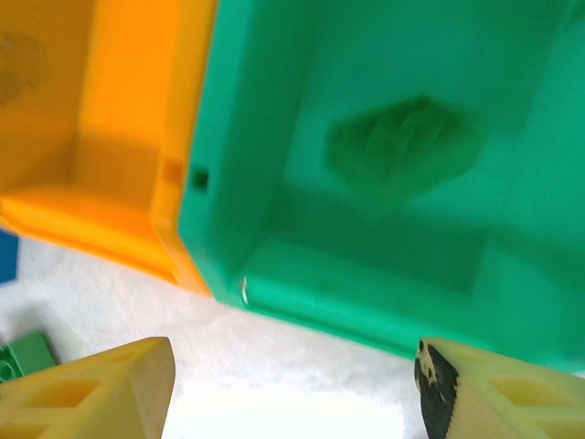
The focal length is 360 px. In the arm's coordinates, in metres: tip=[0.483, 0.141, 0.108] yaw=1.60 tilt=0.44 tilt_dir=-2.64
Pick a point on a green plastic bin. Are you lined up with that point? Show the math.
Green plastic bin: pixel (476, 262)
Where the gripper would land: (317, 306)
Offset right in the image ≈ 0.066 m
Offset up in the image ≈ 0.010 m
Image right, in the arm's axes = (cos(yaw), sin(yaw)) = (cos(1.60), sin(1.60)) = (-0.029, 1.000)
Image up, in the arm's axes = (-sin(yaw), cos(yaw)) = (-1.000, -0.029)
Move = offset right × image right + offset up × image up = 0.066 × (-0.029, 1.000) + 0.010 × (-1.000, -0.029) = (-0.012, 0.066) m
Goal = tip + move = (0.483, 0.141) + (-0.012, 0.066) = (0.471, 0.207) m
Distance to move = √((-0.012)² + 0.066²) = 0.067 m
Lined up (within 0.02 m)? 0.067 ≥ 0.02, so no
